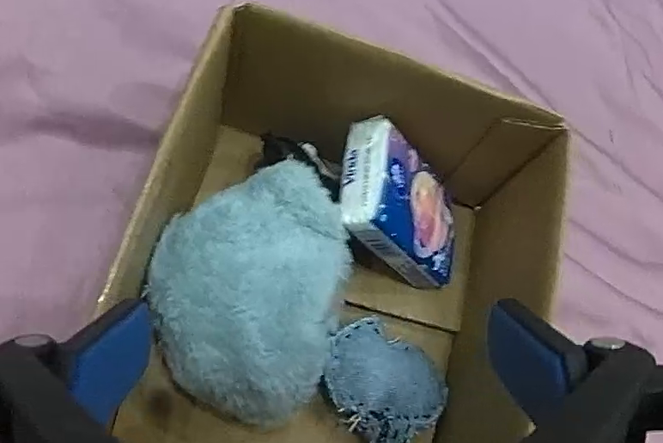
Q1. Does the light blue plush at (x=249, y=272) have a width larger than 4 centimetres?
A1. yes

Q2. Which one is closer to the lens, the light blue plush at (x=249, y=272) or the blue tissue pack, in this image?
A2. the light blue plush

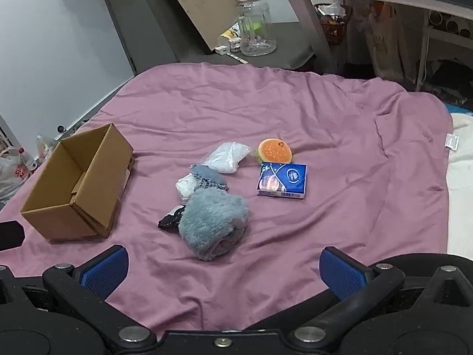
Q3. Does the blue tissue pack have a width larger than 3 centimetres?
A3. yes

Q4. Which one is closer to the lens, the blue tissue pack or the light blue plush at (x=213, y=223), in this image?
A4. the light blue plush

